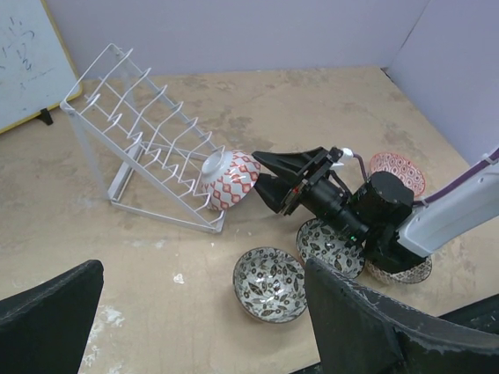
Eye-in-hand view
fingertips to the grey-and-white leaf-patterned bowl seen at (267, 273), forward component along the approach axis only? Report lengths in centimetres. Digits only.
21.4
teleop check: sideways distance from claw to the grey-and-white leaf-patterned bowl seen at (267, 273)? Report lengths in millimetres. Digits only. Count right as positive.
83
